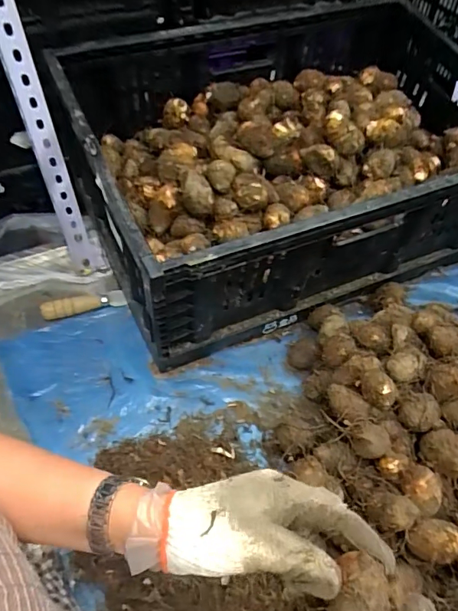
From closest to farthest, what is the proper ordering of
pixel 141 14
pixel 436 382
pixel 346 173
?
pixel 436 382 → pixel 346 173 → pixel 141 14

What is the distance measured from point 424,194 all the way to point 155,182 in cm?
34.6

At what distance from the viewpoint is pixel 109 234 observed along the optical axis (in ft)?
2.459

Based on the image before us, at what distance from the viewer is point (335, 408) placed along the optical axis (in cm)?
53.3

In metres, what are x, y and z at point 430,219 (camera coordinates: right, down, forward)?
(0.279, -0.115, 0.645)

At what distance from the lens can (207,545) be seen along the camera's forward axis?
264 millimetres

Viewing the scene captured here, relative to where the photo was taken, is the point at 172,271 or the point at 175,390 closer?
the point at 172,271

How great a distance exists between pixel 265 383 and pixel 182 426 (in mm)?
133

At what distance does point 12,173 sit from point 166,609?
88.1cm

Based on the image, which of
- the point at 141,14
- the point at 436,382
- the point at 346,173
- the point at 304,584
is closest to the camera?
the point at 304,584

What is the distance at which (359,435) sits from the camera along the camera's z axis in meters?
0.487

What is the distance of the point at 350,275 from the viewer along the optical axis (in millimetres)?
698

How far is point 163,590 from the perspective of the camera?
17.43 inches

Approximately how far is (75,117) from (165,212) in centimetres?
15.2

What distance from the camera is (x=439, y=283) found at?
2.536 feet

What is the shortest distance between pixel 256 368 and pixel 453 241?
383mm

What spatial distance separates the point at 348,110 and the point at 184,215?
30.2 centimetres

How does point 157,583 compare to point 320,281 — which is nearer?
point 157,583

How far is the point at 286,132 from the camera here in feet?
2.287

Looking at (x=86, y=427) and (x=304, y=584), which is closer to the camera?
(x=304, y=584)

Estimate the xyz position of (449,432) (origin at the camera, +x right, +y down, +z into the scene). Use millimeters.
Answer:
(250, 145, 497)

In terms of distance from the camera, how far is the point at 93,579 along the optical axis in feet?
1.516

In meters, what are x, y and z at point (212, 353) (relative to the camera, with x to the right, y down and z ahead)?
(-0.024, 0.072, 0.663)
